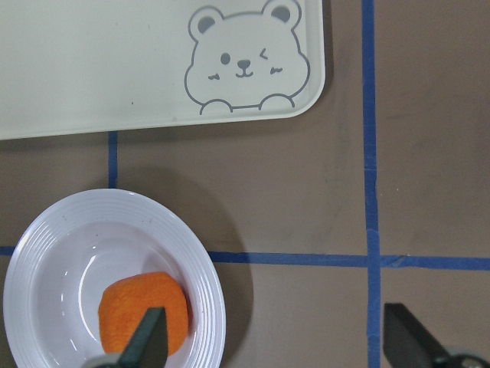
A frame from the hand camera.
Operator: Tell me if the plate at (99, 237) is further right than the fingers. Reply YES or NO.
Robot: NO
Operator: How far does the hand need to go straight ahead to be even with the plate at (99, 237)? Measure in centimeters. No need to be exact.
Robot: 17 cm
